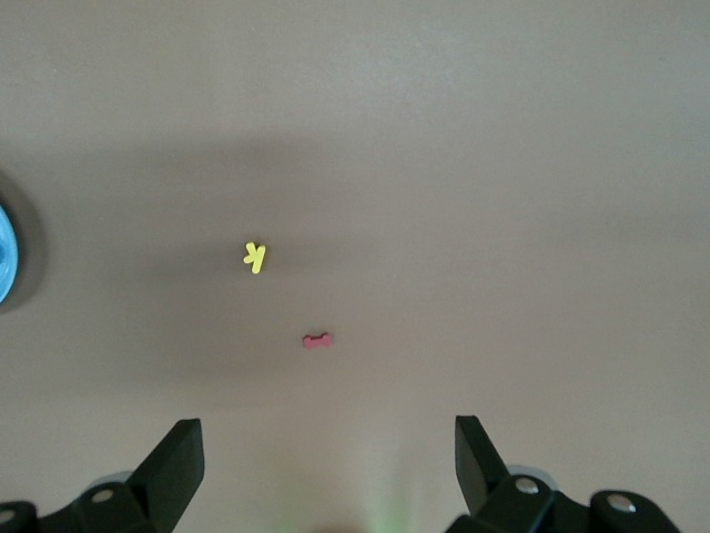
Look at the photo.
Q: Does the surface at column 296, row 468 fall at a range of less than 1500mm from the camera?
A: Yes.
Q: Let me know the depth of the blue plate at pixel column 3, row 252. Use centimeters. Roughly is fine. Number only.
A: 47
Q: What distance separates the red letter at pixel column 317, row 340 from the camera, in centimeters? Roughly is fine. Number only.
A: 54
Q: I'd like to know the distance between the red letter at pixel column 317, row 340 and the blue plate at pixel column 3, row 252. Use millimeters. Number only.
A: 363
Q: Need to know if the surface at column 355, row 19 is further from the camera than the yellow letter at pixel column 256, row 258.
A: No.
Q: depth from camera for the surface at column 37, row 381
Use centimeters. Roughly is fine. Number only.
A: 54
